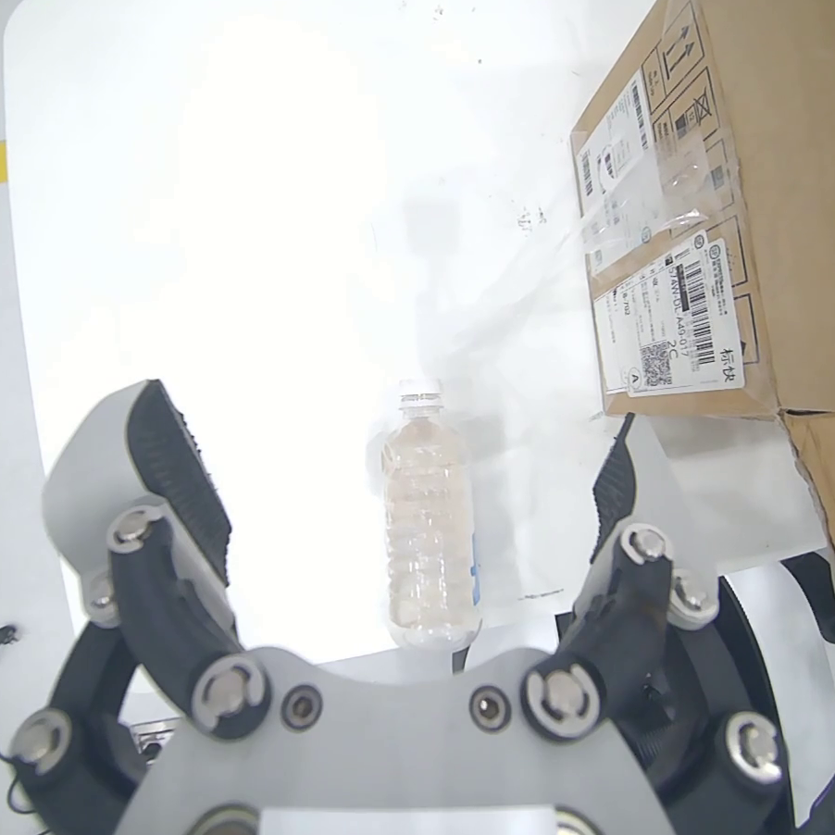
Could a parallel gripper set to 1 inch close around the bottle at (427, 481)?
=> no
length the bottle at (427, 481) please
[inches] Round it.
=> 7 inches
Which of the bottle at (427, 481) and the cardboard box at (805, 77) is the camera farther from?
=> the bottle
